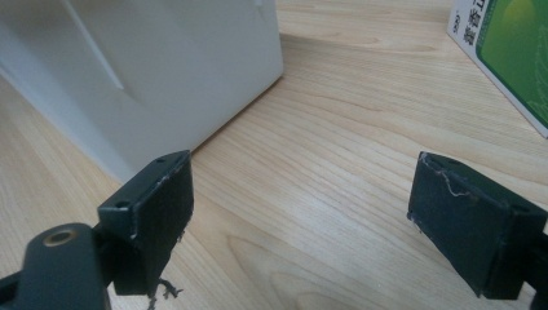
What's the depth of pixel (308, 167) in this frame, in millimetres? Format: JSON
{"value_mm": 170}

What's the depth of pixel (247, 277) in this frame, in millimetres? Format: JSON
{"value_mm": 130}

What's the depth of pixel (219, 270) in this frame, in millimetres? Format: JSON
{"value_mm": 135}

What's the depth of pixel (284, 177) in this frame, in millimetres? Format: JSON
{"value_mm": 167}

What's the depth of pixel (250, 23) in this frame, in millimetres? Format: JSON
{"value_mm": 196}

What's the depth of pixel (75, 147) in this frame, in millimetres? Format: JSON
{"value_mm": 229}

